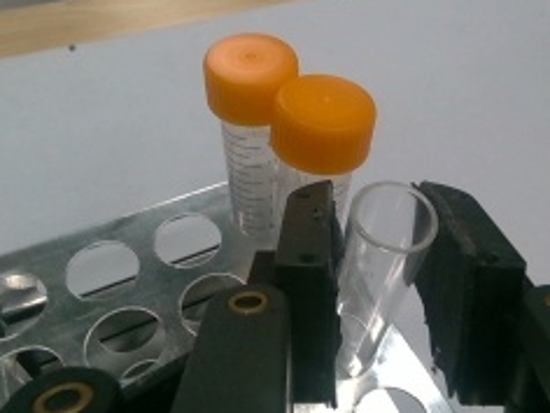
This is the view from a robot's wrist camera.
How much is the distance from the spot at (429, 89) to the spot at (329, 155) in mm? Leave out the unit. 243
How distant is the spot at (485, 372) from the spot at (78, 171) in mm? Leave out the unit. 234
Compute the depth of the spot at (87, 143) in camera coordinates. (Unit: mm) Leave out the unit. 281
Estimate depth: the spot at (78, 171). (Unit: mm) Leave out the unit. 266
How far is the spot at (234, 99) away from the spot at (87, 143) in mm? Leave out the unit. 193
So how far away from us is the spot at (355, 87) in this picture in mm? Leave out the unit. 105
